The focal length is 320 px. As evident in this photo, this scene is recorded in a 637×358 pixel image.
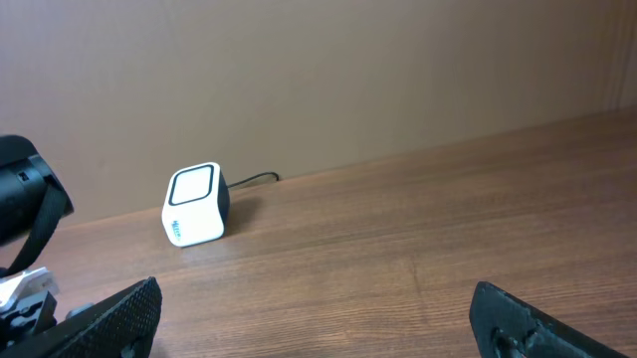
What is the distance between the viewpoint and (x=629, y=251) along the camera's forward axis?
0.998 ft

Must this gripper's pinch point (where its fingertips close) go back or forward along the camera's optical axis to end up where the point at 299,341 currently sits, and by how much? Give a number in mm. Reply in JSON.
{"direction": "forward", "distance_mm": 207}

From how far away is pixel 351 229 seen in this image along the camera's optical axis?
0.442 metres

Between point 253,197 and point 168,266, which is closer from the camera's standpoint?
point 168,266

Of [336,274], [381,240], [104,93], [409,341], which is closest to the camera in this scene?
[409,341]

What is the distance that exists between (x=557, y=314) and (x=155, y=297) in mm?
313

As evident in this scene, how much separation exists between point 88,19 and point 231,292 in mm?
496

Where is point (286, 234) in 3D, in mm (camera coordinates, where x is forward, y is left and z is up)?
(470, 43, -82)

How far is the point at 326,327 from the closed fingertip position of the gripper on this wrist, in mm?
240

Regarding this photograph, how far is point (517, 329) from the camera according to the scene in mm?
73

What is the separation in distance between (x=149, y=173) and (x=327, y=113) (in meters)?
0.374

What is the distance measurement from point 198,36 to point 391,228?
0.431m

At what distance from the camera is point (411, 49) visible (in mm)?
533

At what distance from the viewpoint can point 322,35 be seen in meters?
0.525

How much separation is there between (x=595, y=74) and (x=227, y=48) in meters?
0.626

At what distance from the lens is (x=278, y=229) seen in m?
0.487

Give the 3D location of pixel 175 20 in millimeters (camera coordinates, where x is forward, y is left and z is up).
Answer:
(517, 226, 254)

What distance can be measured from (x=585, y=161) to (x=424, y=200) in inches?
9.21

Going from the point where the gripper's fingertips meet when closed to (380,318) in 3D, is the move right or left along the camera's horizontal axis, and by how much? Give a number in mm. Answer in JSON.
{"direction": "right", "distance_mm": 62}

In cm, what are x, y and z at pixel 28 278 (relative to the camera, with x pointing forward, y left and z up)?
(28.3, 25.4, -9.0)

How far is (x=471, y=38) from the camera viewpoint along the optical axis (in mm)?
524

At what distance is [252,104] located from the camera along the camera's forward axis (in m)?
0.578

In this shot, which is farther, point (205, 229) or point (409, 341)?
point (205, 229)

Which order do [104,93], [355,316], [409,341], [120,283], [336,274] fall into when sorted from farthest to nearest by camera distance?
[104,93] → [120,283] → [336,274] → [355,316] → [409,341]

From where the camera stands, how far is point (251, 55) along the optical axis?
540 millimetres

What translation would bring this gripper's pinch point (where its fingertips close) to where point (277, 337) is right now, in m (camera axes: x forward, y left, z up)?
(0.217, 0.037, -0.120)
